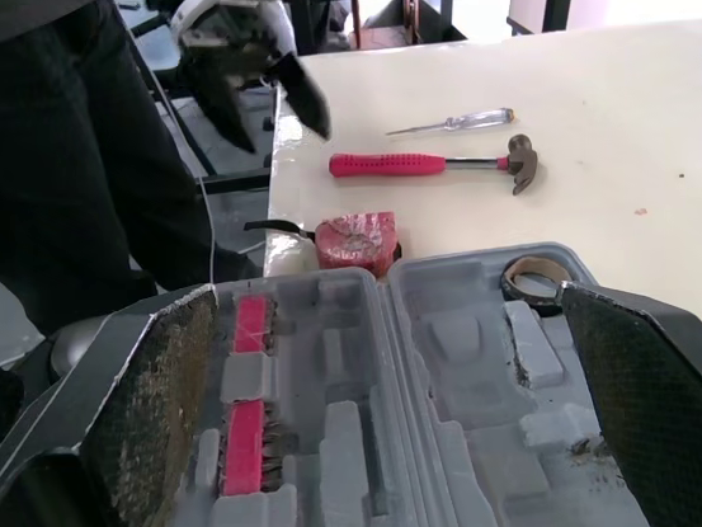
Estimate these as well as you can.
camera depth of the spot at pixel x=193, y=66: 13.2 inches
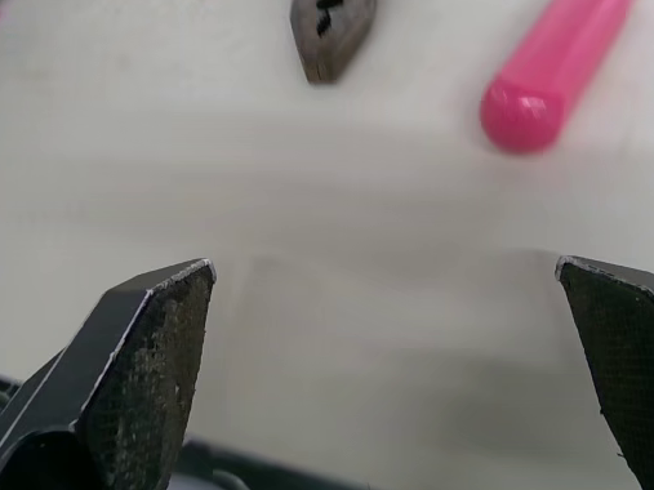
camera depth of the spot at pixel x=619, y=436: 3.0 inches
